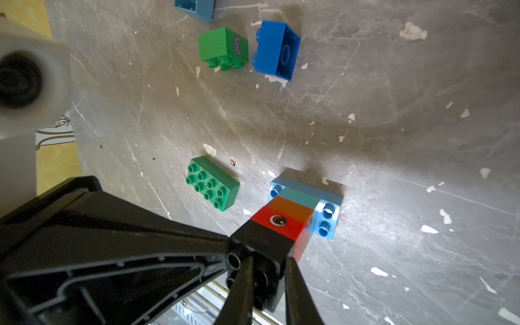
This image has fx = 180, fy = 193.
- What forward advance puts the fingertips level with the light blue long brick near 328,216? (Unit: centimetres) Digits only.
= 5.0
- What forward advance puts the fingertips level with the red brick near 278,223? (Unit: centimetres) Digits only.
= 1.9
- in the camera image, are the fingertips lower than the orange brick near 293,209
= yes
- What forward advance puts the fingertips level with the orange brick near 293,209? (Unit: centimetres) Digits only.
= 3.7
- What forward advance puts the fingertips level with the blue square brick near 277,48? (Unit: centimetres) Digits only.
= 8.2
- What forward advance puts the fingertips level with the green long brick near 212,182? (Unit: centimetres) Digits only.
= 10.4
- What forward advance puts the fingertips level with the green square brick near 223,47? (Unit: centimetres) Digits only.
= 10.4
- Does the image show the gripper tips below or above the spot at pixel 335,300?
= above
